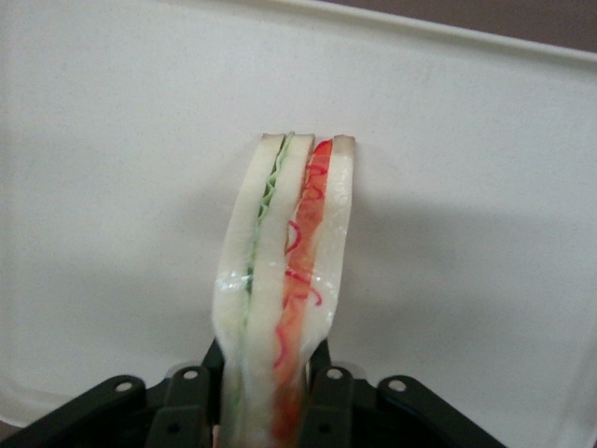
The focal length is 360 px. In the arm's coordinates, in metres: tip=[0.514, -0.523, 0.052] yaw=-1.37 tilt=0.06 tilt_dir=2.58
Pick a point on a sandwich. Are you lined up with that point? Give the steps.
Sandwich: pixel (284, 280)
Where the gripper would land: (274, 344)
Gap right in the image ≈ 0.008 m
Gap up in the image ≈ 0.040 m
Image right, in the arm's axes = (cos(yaw), sin(yaw)) = (cos(-1.37), sin(-1.37)) = (0.199, -0.980)
Image up, in the arm's axes = (-sin(yaw), cos(yaw)) = (0.980, 0.199)
Move = gap right × image right + gap up × image up = 0.008 × (0.199, -0.980) + 0.040 × (0.980, 0.199) = (0.041, 0.000) m
Target = tip + move = (0.514, -0.523) + (0.041, 0.000) = (0.555, -0.523) m
Length of the move = √(0.041² + 0.000²) = 0.041 m
Lined up (within 0.02 m)? 0.041 ≥ 0.02, so no
